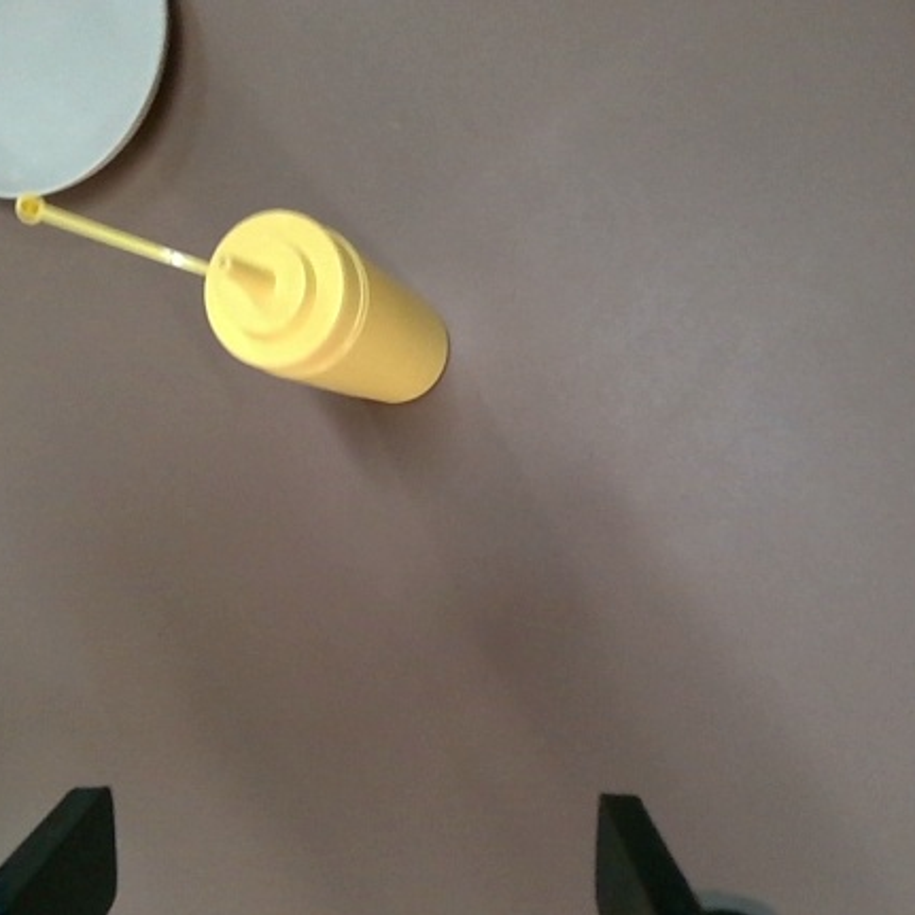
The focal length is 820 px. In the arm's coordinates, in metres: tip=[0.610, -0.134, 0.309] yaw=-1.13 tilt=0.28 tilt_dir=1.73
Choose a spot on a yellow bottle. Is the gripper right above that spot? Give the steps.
Yellow bottle: pixel (300, 308)
Going straight down, the gripper lands at: (539, 595)
Gap right in the picture: about -0.071 m
Gap up in the picture: about 0.132 m
Picture right, in the arm's axes = (cos(yaw), sin(yaw)) = (cos(-1.13), sin(-1.13)) = (0.427, -0.904)
Picture up, in the arm's axes = (-sin(yaw), cos(yaw)) = (0.904, 0.427)
Move = gap right * picture right + gap up * picture up = -0.071 * (0.427, -0.904) + 0.132 * (0.904, 0.427) = (0.089, 0.121) m
Target = tip + move = (0.610, -0.134) + (0.089, 0.121) = (0.699, -0.013) m
Length of the move = sqrt(0.089^2 + 0.121^2) = 0.150 m
Lined up (within 0.02 m)? 0.150 >= 0.02, so no
